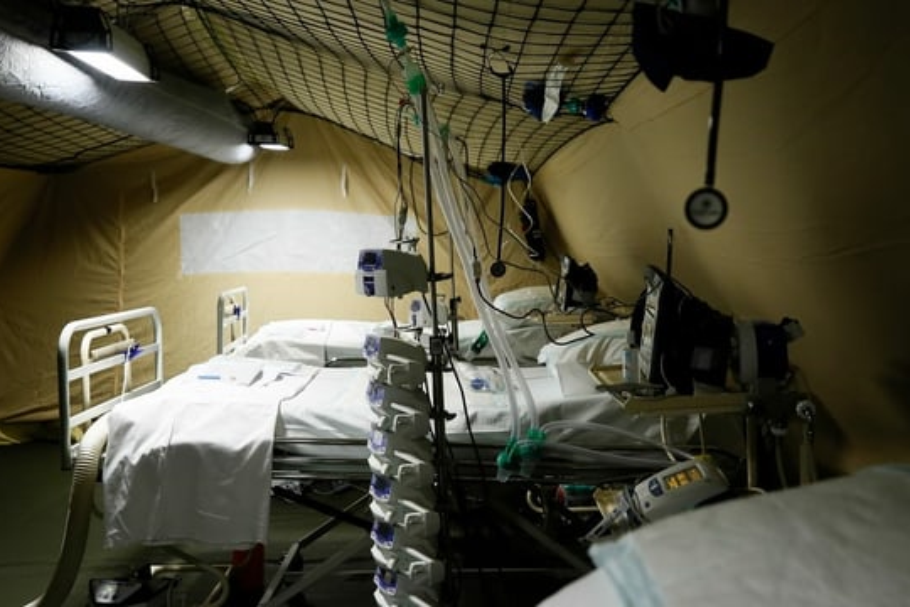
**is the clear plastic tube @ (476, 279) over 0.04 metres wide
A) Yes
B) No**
B

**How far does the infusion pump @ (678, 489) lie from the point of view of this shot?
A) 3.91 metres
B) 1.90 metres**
B

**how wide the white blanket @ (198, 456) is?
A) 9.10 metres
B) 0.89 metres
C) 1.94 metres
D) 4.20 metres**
B

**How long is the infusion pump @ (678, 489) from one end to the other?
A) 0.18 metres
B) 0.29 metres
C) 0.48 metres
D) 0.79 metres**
B

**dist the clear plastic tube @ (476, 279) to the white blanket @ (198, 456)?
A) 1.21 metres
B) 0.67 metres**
A

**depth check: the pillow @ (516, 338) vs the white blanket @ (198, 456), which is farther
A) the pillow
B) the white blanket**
A

